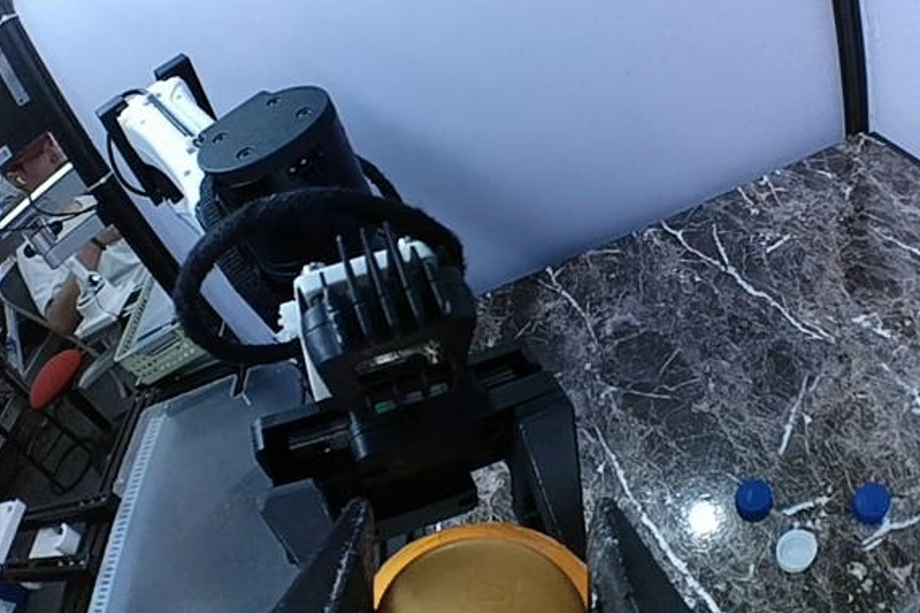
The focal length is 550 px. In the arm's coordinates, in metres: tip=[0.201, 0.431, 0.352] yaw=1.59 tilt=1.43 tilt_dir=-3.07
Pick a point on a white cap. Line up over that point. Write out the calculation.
White cap: at (796, 549)
Spot straight below the gripper: (491, 539)
Error right in the image: about 0.124 m
Error up in the image: about 0.091 m
Image right, in the arm's axes = (cos(yaw), sin(yaw)) = (cos(1.59), sin(1.59)) = (-0.019, 1.000)
Image up, in the arm's axes = (-sin(yaw), cos(yaw)) = (-1.000, -0.019)
Move = error right * image right + error up * image up = 0.124 * (-0.019, 1.000) + 0.091 * (-1.000, -0.019) = (-0.093, 0.122) m
Goal = tip + move = (0.201, 0.431) + (-0.093, 0.122) = (0.108, 0.553) m
Distance to move = sqrt((-0.093)^2 + 0.122^2) = 0.153 m
Lined up before moving (within 0.02 m)? 0.153 >= 0.02, so no
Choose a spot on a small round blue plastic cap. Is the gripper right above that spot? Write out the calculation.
Small round blue plastic cap: at (754, 500)
Spot straight below the gripper: (491, 539)
Error right in the image: about 0.105 m
Error up in the image: about 0.142 m
Image right, in the arm's axes = (cos(yaw), sin(yaw)) = (cos(1.59), sin(1.59)) = (-0.019, 1.000)
Image up, in the arm's axes = (-sin(yaw), cos(yaw)) = (-1.000, -0.019)
Move = error right * image right + error up * image up = 0.105 * (-0.019, 1.000) + 0.142 * (-1.000, -0.019) = (-0.144, 0.102) m
Goal = tip + move = (0.201, 0.431) + (-0.144, 0.102) = (0.057, 0.533) m
Distance to move = sqrt((-0.144)^2 + 0.102^2) = 0.176 m
Lined up (within 0.02 m)? 0.176 >= 0.02, so no
